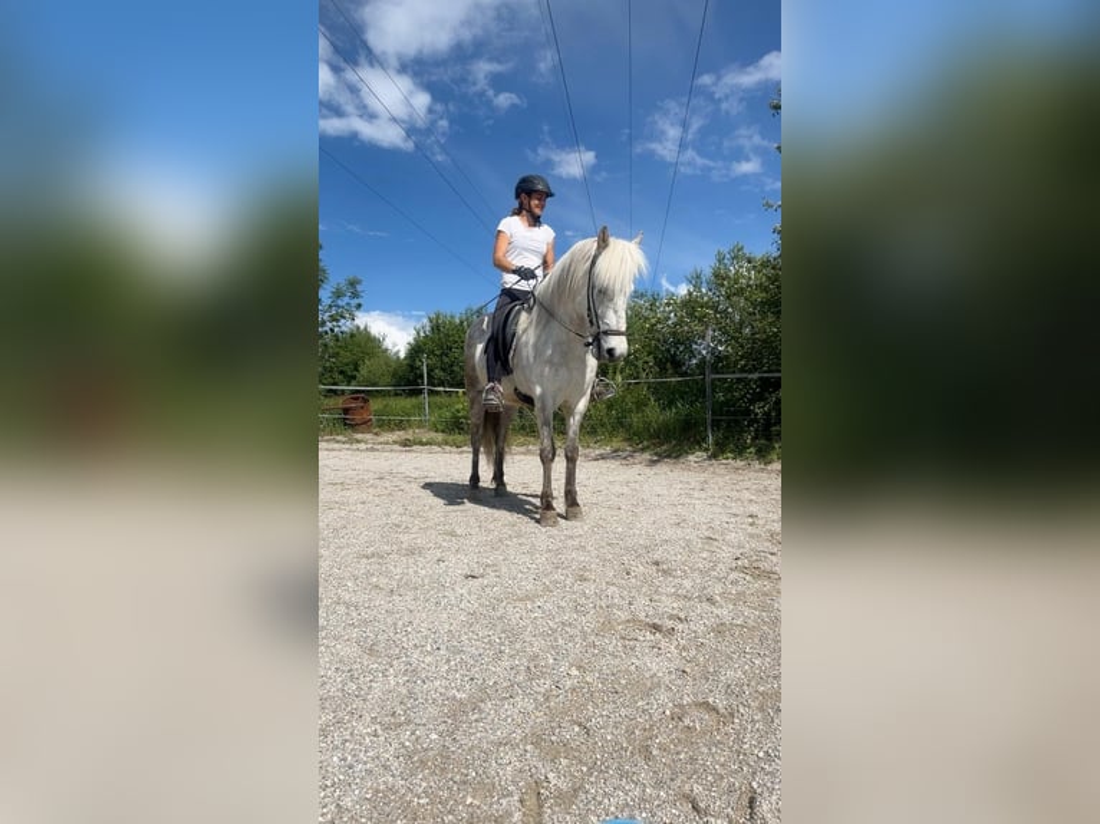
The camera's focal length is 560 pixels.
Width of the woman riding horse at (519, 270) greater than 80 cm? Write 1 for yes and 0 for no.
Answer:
0
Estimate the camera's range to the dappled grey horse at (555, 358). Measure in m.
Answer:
Roughly 3.191 m.
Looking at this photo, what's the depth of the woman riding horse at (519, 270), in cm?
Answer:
Roughly 355.0 cm.
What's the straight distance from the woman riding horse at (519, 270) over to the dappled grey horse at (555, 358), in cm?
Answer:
Roughly 72.5 cm.
